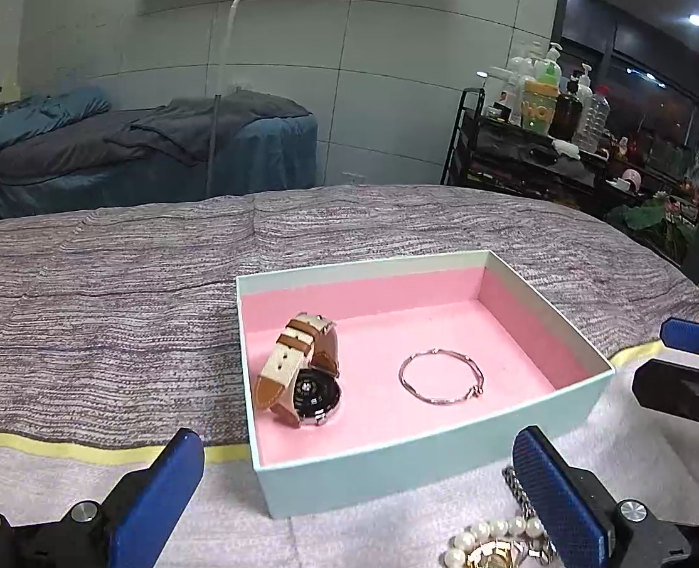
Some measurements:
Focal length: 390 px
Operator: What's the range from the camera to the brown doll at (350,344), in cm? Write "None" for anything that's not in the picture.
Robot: None
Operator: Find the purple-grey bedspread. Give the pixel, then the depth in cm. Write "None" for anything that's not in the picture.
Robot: (73,316), 26.1 cm
